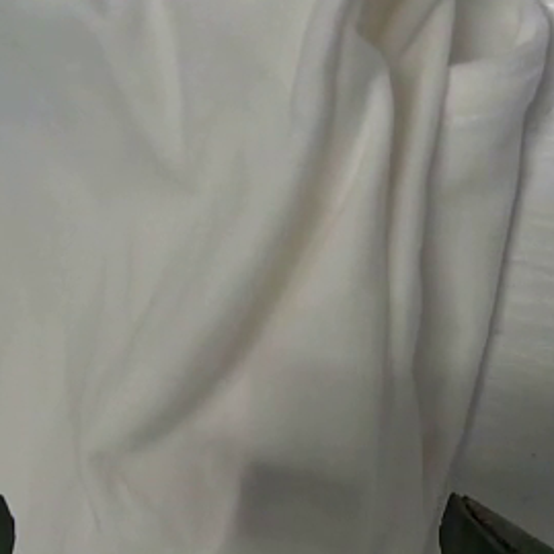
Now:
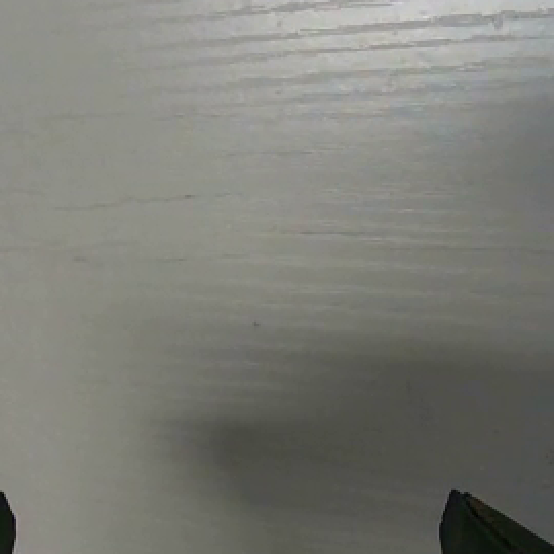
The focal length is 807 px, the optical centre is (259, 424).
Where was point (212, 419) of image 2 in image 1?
hidden
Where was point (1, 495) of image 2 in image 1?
on the gripper
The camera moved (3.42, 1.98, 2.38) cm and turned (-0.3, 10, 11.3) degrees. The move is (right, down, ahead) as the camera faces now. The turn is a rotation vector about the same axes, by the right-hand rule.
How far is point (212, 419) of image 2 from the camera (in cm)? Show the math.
In image 1: hidden, so can't triangulate
Depth by eye ≈ 20.1 cm
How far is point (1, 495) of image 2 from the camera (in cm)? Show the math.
In image 1: it moves with the camera, so can't triangulate
Depth by eye ≈ 14.6 cm
